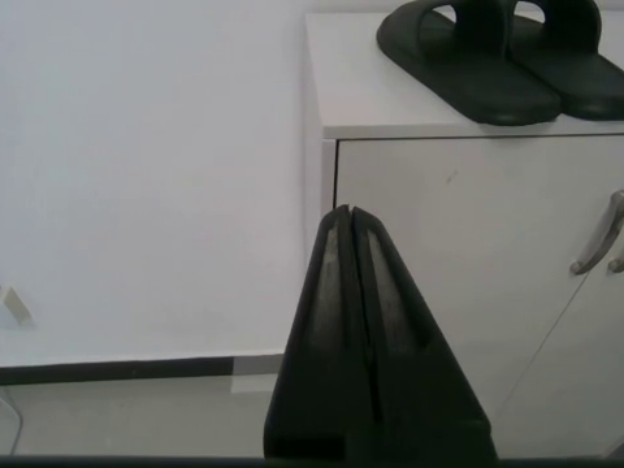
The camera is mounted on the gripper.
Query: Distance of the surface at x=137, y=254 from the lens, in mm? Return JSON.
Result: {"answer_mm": 698}
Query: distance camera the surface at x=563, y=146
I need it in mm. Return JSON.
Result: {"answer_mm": 298}
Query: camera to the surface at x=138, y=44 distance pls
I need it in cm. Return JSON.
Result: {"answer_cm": 49.7}
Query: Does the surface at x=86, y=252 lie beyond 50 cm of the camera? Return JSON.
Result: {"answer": true}
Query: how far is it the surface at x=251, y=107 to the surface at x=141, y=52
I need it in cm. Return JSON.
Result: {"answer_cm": 14.2}
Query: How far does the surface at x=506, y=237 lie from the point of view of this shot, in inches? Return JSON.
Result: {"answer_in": 13.8}
